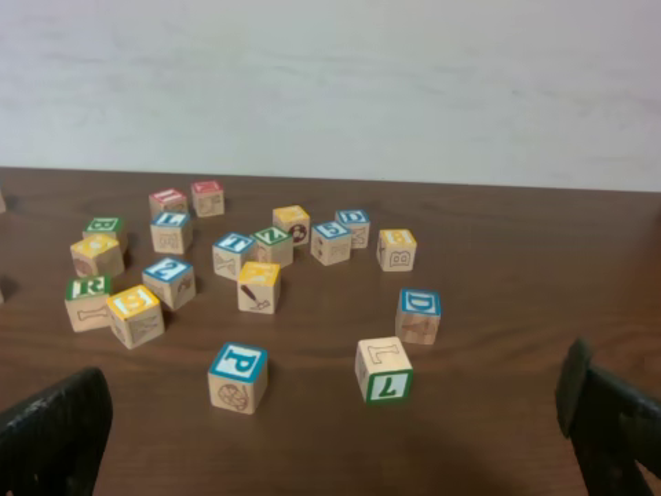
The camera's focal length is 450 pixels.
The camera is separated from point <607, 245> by 51.2 cm.
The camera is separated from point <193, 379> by 30.8 cm.
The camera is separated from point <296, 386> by 30.8 cm.
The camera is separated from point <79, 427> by 8.1 cm.
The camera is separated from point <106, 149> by 58.9 cm.
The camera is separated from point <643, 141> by 63.1 cm.
